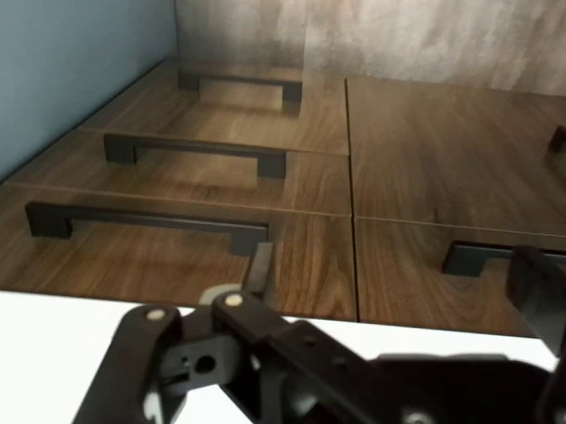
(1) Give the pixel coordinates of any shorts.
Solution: I'd need a view that shows the shorts, and this one doesn't.
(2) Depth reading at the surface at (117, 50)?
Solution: 76.3 cm, roughly.
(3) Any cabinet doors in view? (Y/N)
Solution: Y
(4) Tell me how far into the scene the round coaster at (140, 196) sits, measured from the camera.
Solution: I can't see the round coaster here.
